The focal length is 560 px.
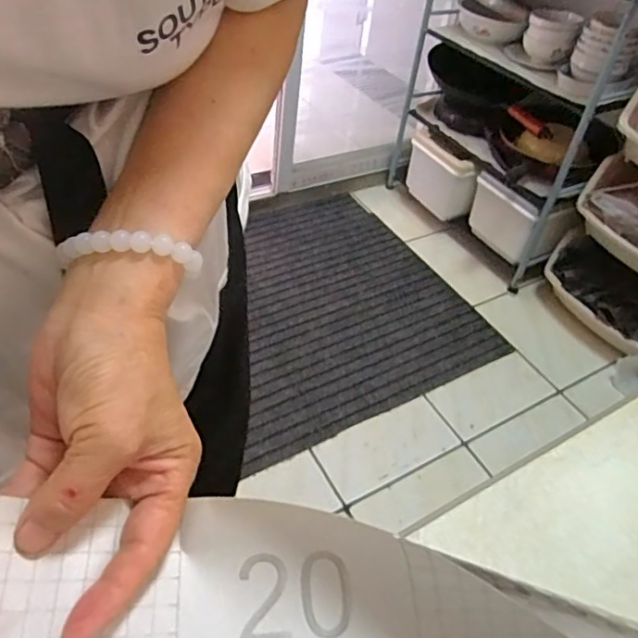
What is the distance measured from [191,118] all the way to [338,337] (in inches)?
45.27

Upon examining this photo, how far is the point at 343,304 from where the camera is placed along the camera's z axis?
1503 mm

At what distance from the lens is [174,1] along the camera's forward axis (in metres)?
0.23

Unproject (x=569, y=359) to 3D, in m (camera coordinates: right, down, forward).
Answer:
(0.657, 0.097, 1.536)

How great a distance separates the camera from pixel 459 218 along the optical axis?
5.502 ft

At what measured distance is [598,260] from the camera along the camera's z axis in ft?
4.75

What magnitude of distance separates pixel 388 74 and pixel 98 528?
2473mm

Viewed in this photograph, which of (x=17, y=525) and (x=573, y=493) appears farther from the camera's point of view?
(x=573, y=493)

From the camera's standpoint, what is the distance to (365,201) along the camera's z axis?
1.88 meters

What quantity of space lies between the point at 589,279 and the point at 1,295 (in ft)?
4.67

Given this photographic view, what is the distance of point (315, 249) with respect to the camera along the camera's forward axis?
163.3 cm

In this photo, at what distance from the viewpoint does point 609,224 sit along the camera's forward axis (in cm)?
131.4

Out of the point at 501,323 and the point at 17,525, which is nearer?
the point at 17,525

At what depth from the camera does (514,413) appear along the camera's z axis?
1.35 metres

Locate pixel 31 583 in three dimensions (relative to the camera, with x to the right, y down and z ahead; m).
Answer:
(-0.115, 0.104, 0.236)

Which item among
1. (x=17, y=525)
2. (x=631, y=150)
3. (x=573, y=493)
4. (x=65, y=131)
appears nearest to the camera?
(x=17, y=525)

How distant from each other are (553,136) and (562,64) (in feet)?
0.58

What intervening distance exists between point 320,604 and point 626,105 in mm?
1358

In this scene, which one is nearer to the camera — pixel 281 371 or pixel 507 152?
pixel 281 371

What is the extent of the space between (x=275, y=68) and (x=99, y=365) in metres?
0.19

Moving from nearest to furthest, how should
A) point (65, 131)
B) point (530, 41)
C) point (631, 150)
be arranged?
point (65, 131) → point (631, 150) → point (530, 41)

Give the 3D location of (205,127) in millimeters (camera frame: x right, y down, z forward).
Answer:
(-59, -99, 279)

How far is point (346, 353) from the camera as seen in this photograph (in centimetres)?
138.2
